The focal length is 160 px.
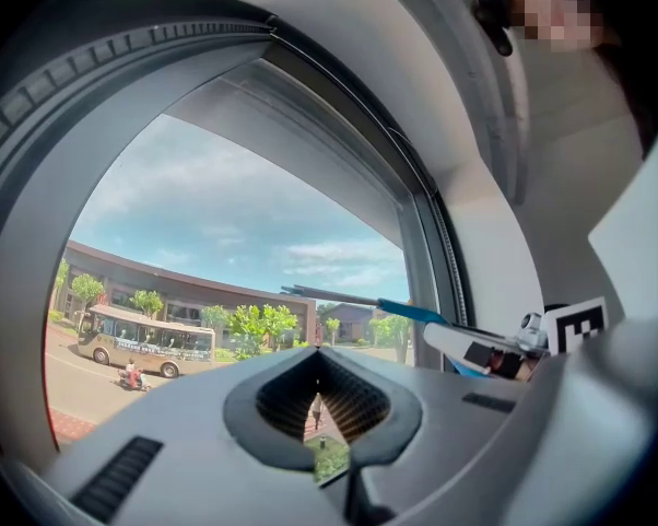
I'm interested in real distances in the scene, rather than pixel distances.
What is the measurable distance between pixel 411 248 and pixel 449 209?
25.2 cm

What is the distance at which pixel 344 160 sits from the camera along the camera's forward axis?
0.51 m

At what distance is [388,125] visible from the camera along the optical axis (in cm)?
39.4

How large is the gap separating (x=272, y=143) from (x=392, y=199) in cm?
53.5

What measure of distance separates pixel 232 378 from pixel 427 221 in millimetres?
770

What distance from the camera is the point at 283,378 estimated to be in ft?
0.23

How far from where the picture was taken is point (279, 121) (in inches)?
13.92

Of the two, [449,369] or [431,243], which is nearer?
[449,369]

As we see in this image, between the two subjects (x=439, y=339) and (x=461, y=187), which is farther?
(x=461, y=187)

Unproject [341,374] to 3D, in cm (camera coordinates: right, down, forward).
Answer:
(0.8, 6.0, 7.9)

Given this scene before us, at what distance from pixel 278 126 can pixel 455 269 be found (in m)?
0.72

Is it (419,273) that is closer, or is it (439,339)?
(439,339)

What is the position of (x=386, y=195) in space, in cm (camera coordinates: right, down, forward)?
(24.2, -28.3, 64.9)

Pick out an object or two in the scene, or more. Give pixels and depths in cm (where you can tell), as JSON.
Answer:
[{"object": "squeegee", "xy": [409, 311], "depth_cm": 18.9}, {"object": "window glass", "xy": [224, 228]}]

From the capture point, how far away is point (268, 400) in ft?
0.19

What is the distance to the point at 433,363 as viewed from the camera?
0.48 m

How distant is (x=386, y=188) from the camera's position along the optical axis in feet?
2.14

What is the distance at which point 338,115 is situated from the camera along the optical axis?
0.41m
